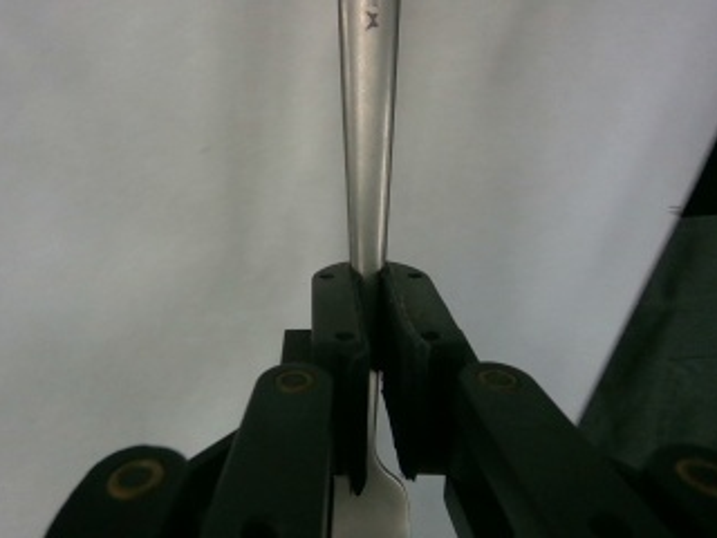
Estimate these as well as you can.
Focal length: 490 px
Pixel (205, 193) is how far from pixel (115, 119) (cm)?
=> 3.0 cm
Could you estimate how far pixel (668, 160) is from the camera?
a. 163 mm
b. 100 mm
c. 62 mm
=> a
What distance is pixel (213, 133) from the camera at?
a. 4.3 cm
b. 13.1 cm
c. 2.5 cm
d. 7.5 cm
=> b
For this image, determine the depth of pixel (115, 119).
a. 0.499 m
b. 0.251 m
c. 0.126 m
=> c
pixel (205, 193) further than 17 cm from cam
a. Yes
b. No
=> b
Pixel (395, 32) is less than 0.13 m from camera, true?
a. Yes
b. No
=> a
